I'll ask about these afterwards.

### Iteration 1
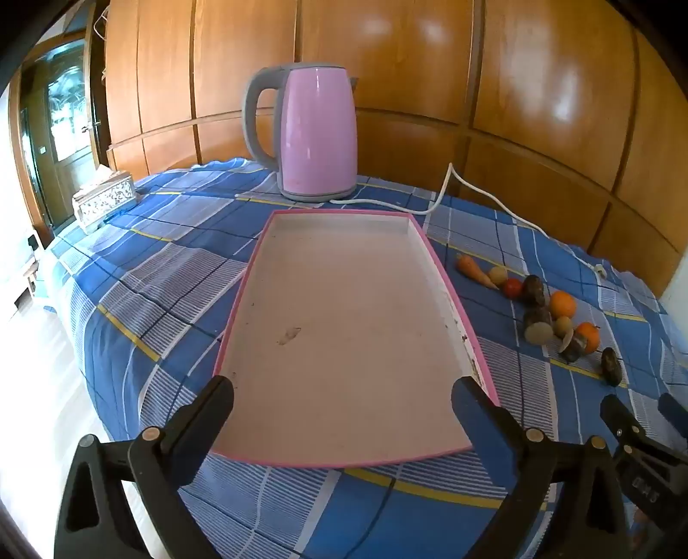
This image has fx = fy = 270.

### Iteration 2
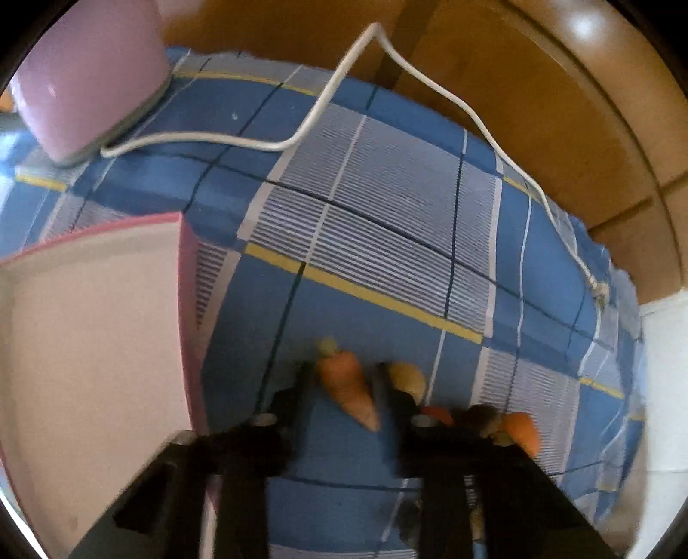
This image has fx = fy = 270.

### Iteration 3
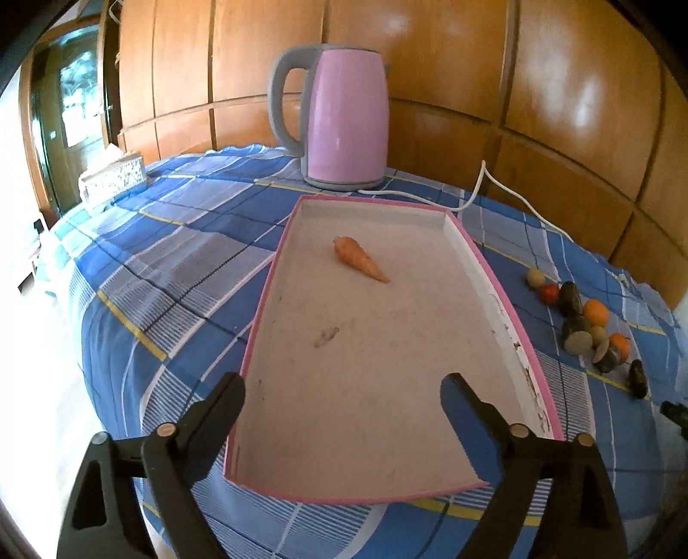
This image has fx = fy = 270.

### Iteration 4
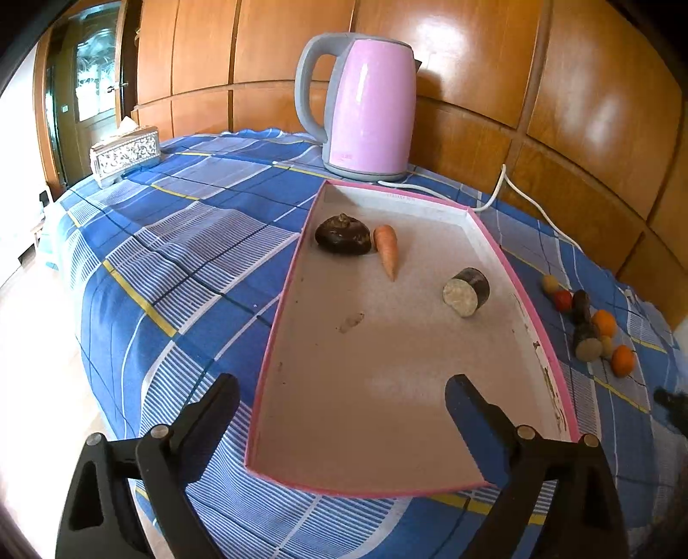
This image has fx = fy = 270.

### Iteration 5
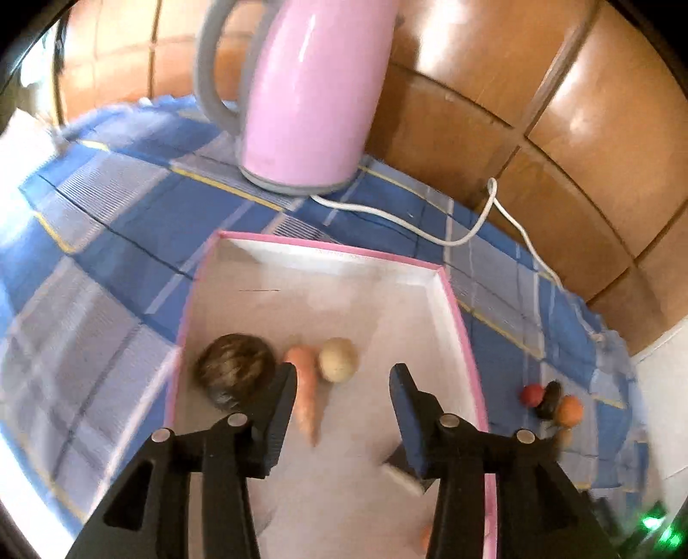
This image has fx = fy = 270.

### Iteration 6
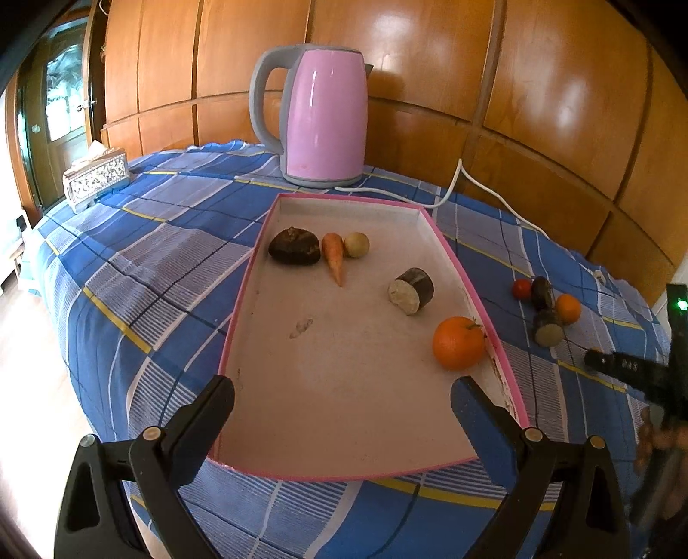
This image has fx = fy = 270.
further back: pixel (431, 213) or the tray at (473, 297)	Pixel (431, 213)
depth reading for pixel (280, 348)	18.5cm
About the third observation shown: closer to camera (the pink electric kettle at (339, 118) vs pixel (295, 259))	Pixel (295, 259)
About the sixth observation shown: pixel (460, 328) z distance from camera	17.0cm
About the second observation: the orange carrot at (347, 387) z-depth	12.3cm
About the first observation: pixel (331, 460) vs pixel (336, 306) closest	Pixel (331, 460)
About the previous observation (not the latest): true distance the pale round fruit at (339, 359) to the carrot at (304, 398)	3.1cm
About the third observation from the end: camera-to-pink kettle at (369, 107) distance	30.6cm
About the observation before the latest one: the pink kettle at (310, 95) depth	18.0cm
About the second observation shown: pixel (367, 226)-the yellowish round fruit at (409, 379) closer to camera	The yellowish round fruit at (409, 379)
